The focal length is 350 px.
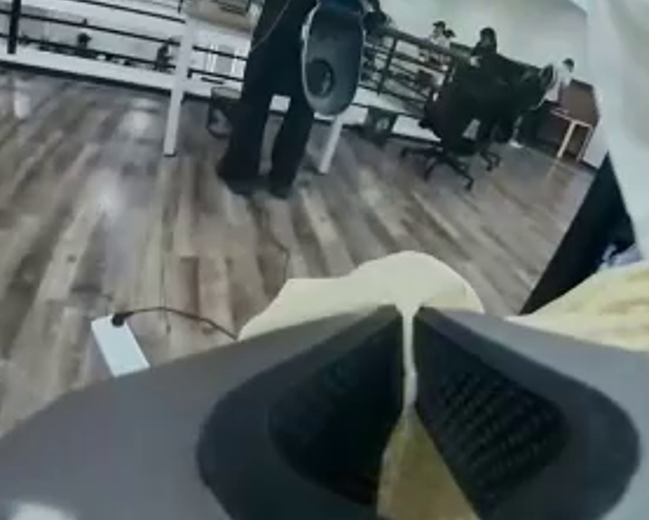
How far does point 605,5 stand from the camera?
0.180 meters

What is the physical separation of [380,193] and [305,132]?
683 mm

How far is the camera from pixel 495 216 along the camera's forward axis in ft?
7.317

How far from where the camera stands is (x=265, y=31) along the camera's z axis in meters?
1.267

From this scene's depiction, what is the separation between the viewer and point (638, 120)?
209mm

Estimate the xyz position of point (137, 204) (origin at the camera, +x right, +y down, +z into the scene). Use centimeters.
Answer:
(-76.2, -18.3, 140.1)

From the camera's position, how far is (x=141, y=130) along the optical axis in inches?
73.40

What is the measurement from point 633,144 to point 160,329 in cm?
113.1

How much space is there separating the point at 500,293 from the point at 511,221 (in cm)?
92.9

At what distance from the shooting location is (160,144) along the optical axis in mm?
1807

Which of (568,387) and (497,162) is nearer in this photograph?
(568,387)

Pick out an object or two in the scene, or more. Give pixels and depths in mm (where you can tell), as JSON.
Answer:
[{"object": "person", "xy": [275, 64], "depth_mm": 1333}, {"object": "cloth", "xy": [408, 469]}]

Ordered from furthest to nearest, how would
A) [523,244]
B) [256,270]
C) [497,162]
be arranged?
[497,162], [523,244], [256,270]

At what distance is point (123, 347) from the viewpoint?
923mm

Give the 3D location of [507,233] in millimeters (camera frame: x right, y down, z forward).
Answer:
(1143, -119, 2072)

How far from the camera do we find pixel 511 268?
5.707ft

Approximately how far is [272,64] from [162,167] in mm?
748

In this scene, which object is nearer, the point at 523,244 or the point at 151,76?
the point at 523,244
